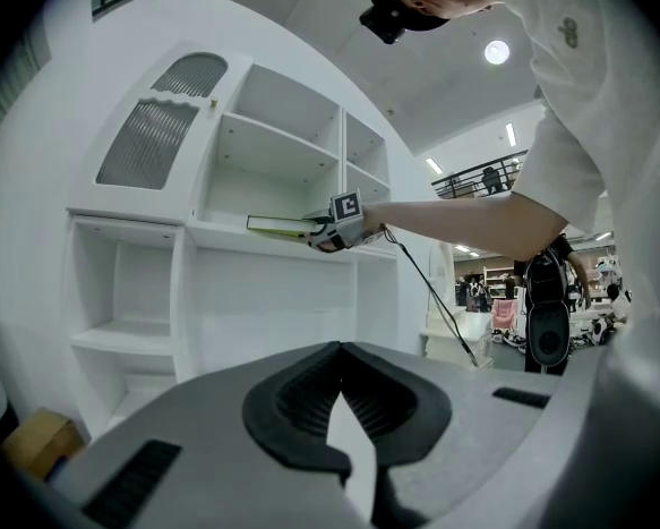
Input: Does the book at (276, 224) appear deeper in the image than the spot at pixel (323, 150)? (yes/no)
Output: No
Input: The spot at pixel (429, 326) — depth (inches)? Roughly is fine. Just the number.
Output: 49
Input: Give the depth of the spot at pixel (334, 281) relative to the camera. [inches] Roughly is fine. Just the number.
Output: 31
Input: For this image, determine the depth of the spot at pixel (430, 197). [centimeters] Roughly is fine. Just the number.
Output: 159
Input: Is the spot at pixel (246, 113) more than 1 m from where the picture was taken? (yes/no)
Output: No
